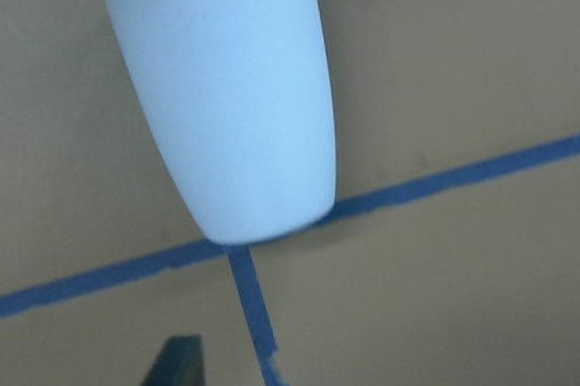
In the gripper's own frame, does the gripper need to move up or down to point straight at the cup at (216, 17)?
up
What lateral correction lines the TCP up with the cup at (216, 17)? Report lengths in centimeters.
left: 6.2
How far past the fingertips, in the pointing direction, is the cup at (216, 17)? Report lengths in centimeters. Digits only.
8.6
